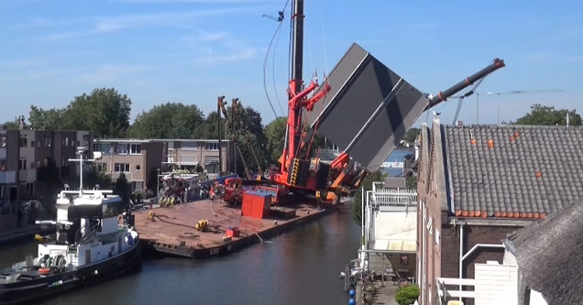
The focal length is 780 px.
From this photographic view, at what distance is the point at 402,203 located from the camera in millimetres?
26938

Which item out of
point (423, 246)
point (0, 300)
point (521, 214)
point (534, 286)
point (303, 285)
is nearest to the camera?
point (534, 286)

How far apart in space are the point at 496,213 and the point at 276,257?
84.1ft

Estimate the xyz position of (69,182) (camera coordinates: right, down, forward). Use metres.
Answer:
(-14.86, 2.02, 51.81)

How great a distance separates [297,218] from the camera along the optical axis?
5300 cm

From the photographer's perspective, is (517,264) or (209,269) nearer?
(517,264)

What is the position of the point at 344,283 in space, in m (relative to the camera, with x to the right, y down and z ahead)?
(1.99, 4.95, 29.30)

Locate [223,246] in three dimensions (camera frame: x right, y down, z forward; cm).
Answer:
(-341, 472, 3872)

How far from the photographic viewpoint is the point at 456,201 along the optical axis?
42.0ft

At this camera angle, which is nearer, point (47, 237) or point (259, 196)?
point (47, 237)

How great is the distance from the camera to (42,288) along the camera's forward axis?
26.7 m

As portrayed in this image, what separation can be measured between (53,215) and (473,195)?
117 feet

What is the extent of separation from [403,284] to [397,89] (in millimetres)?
22884

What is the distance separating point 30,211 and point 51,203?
3.75m

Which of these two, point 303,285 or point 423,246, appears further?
point 303,285

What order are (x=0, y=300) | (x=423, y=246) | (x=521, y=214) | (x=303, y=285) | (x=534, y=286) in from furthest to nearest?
(x=303, y=285) → (x=0, y=300) → (x=423, y=246) → (x=521, y=214) → (x=534, y=286)

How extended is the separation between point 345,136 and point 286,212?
30.4ft

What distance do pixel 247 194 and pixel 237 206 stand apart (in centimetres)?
293

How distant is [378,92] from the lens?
44.9m

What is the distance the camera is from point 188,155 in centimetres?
7762

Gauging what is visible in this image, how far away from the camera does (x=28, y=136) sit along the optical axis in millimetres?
48094

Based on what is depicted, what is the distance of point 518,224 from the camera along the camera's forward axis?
12.2m

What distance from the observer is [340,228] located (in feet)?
165
